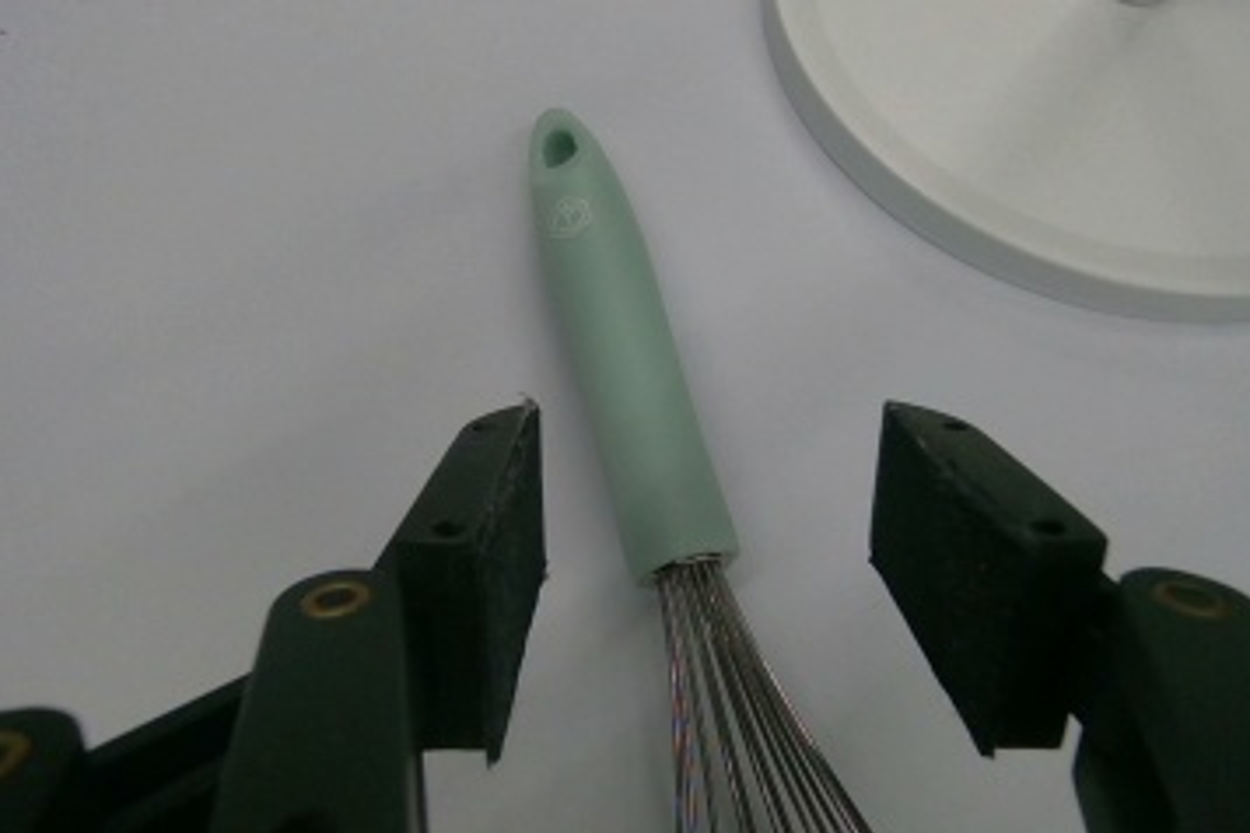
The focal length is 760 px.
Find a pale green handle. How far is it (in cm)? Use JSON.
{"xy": [674, 516], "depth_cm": 14.2}
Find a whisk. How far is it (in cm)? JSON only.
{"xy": [628, 369], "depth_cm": 15.7}
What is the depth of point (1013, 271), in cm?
19.0
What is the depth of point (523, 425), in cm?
10.0
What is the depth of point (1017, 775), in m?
0.152
